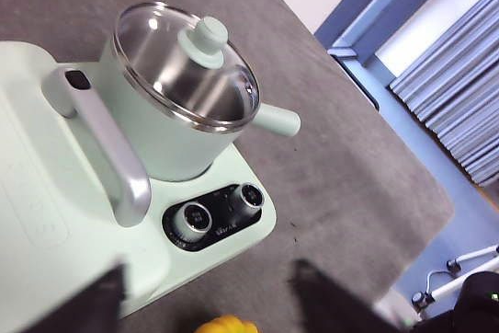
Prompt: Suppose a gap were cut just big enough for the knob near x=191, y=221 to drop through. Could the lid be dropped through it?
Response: No

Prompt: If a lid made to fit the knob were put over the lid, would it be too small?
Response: Yes

